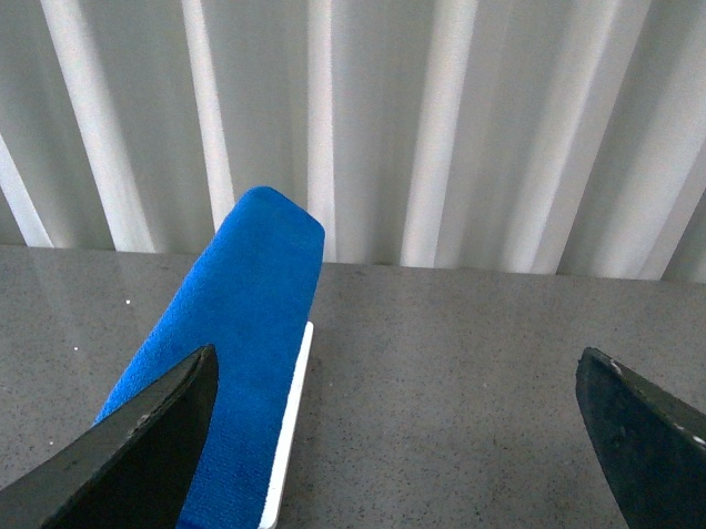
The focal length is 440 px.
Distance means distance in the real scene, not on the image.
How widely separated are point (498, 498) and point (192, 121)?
56.7 cm

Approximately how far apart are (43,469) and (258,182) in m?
0.590

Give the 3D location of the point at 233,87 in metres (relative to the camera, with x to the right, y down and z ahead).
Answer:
(-0.146, -0.217, 0.543)

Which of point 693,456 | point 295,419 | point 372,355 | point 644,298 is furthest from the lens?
point 644,298

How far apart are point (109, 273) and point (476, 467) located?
54.6cm

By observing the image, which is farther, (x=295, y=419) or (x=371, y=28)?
(x=371, y=28)

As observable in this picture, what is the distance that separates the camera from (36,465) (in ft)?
1.227

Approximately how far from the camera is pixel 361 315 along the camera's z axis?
22.59 inches

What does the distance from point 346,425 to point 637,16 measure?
54.8 centimetres

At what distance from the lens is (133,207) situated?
0.638 metres

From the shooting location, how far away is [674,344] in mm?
552

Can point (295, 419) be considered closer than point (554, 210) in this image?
Yes

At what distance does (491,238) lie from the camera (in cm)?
70.1

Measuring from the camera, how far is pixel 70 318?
54.2 centimetres

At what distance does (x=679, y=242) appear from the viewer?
67.8 centimetres

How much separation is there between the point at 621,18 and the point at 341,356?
1.608ft

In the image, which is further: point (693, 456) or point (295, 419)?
point (295, 419)

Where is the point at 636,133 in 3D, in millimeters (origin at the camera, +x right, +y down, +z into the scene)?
(379, -175, 590)

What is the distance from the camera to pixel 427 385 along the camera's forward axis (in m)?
0.471

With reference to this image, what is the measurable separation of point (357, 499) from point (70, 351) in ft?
1.190

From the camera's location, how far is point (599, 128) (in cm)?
56.9

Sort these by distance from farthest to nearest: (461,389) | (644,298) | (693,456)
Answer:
(644,298), (461,389), (693,456)

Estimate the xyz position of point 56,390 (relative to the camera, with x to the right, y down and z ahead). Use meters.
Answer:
(-0.302, 0.129, 0.444)
